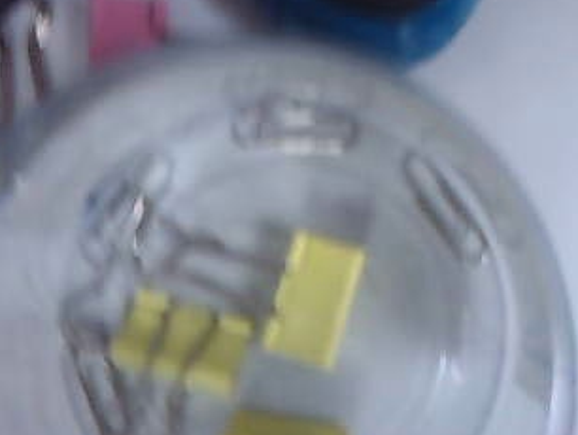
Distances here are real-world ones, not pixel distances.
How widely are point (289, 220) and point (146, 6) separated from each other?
0.182ft

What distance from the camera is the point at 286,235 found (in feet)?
0.61

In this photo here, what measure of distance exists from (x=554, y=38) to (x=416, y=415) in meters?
0.09

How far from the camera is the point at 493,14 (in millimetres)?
183

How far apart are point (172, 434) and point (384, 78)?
88 mm

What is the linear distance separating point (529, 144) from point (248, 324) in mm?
72

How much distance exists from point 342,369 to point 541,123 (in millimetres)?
69

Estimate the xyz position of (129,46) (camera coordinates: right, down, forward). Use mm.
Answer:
(-34, -37, 189)

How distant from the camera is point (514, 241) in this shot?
0.598 feet

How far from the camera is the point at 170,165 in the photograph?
18.9cm

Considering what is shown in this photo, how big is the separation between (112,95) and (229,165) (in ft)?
0.10

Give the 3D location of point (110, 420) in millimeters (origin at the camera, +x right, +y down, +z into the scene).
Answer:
(-37, 43, 189)

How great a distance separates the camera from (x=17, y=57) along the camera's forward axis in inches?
7.69

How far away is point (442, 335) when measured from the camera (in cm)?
18.3

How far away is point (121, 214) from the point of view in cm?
19.0

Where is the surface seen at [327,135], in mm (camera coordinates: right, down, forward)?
(8, -18, 186)

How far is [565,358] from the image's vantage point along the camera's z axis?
181 mm

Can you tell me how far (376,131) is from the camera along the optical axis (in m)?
0.18
